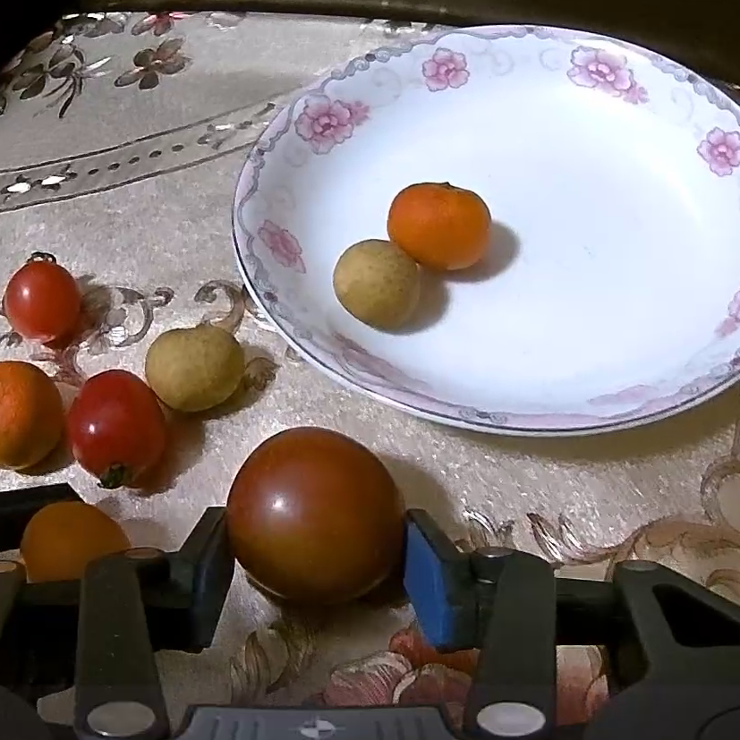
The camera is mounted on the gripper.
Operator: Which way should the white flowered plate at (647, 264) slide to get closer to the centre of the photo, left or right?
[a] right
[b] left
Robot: [b]
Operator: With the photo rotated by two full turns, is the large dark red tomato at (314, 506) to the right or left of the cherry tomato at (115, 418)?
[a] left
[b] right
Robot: [b]
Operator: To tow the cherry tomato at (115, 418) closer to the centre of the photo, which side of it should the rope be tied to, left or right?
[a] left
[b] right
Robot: [b]
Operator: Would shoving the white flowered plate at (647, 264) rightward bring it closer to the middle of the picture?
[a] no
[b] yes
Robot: [a]
